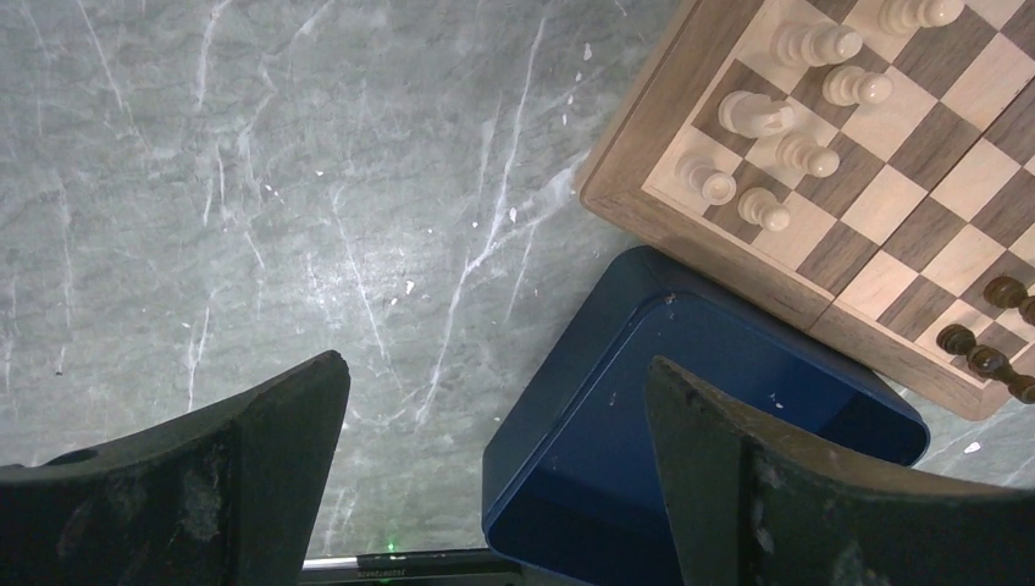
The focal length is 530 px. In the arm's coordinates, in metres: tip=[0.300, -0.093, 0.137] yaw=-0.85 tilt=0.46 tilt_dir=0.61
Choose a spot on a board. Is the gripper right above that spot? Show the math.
Board: at (660, 220)
Going straight down, the gripper lands at: (491, 222)
Gap right in the picture ≈ 0.079 m
Gap up in the picture ≈ 0.008 m
Picture right, in the arm's axes = (cos(yaw), sin(yaw)) = (cos(-0.85), sin(-0.85)) = (0.660, -0.751)
Picture up, in the arm's axes = (-sin(yaw), cos(yaw)) = (0.751, 0.660)
Move = gap right × picture right + gap up × picture up = 0.079 × (0.660, -0.751) + 0.008 × (0.751, 0.660) = (0.058, -0.054) m
New position = tip + move = (0.300, -0.093) + (0.058, -0.054) = (0.358, -0.147) m
Distance to move = √(0.058² + (-0.054)²) = 0.079 m
Lined up (within 0.02 m)? 0.079 ≥ 0.02, so no
